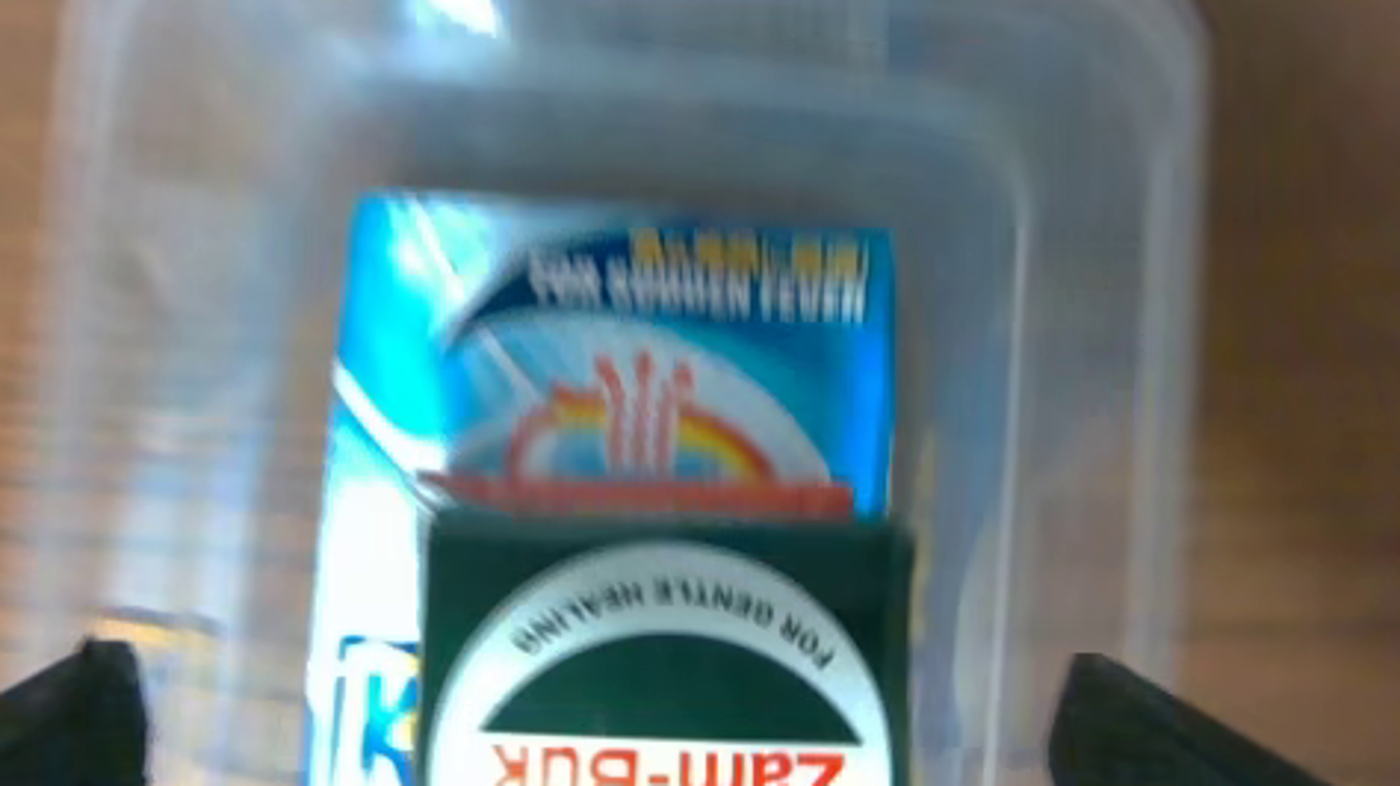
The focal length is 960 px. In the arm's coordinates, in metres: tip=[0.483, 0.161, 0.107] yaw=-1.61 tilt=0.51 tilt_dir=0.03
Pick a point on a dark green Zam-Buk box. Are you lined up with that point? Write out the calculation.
Dark green Zam-Buk box: pixel (660, 760)
Going straight down, the gripper lands at: (612, 624)
Error right in the image: about 0.007 m
Error up in the image: about -0.021 m
Image right, in the arm's axes = (cos(yaw), sin(yaw)) = (cos(-1.61), sin(-1.61)) = (-0.039, -0.999)
Image up, in the arm's axes = (-sin(yaw), cos(yaw)) = (0.999, -0.039)
Move = error right * image right + error up * image up = 0.007 * (-0.039, -0.999) + (-0.021) * (0.999, -0.039) = (-0.021, -0.006) m
Target = tip + move = (0.483, 0.161) + (-0.021, -0.006) = (0.462, 0.155) m
Length of the move = sqrt((-0.021)^2 + (-0.006)^2) = 0.022 m
Lined up (within 0.02 m)? 0.022 >= 0.02, so no
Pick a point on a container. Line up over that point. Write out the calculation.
Container: pixel (754, 54)
Going straight down, the gripper lands at: (612, 624)
Error right in the image: about 0.029 m
Error up in the image: about 0.115 m
Image right, in the arm's axes = (cos(yaw), sin(yaw)) = (cos(-1.61), sin(-1.61)) = (-0.039, -0.999)
Image up, in the arm's axes = (-sin(yaw), cos(yaw)) = (0.999, -0.039)
Move = error right * image right + error up * image up = 0.029 * (-0.039, -0.999) + 0.115 * (0.999, -0.039) = (0.114, -0.033) m
Target = tip + move = (0.483, 0.161) + (0.114, -0.033) = (0.597, 0.128) m
Length of the move = sqrt(0.114^2 + (-0.033)^2) = 0.119 m
Lined up to begin with (within 0.02 m)? 0.119 >= 0.02, so no
